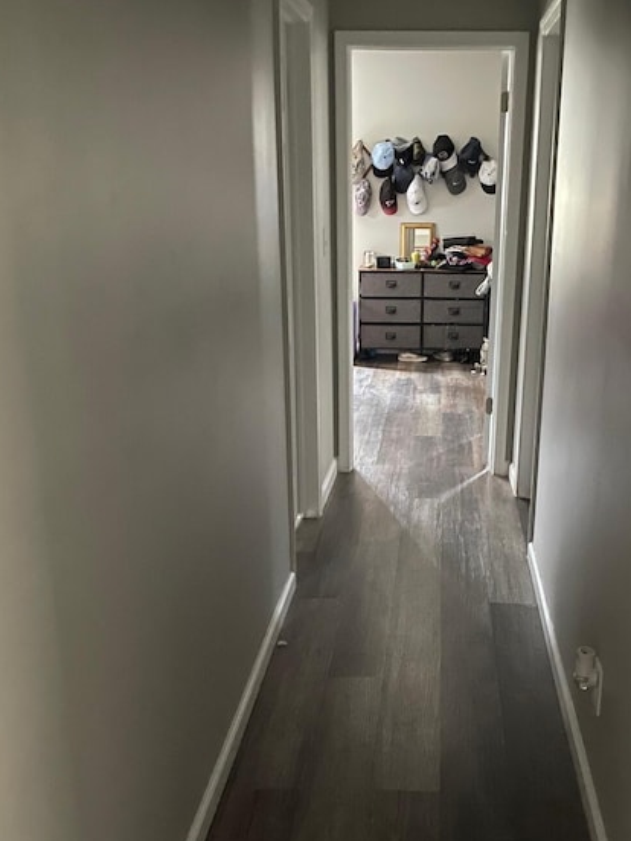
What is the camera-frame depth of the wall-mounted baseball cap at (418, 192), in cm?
784.8
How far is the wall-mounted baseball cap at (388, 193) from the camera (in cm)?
781.2
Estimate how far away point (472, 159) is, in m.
7.689
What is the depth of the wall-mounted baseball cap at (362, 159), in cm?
778.1
